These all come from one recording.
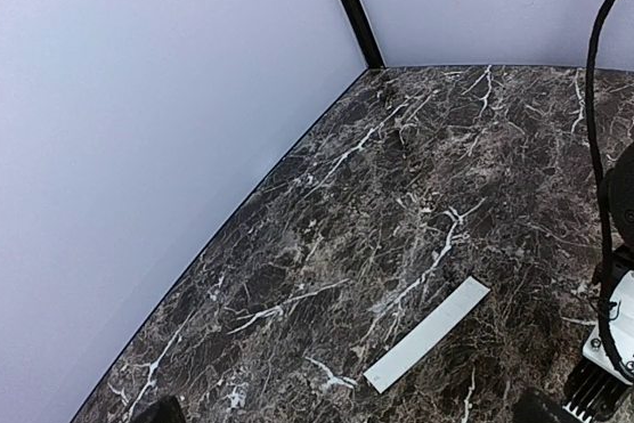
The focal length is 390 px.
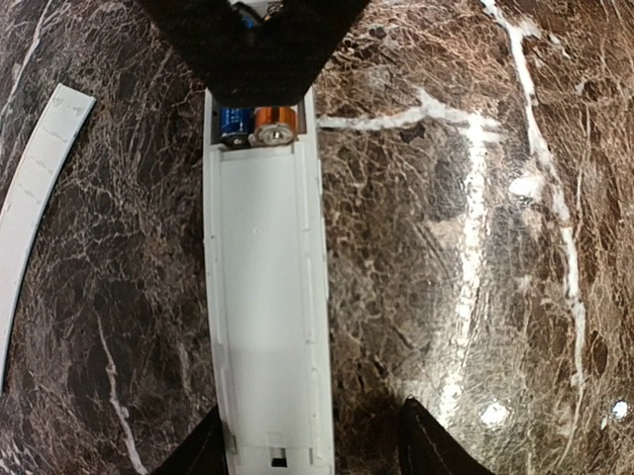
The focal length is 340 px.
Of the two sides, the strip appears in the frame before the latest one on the right.
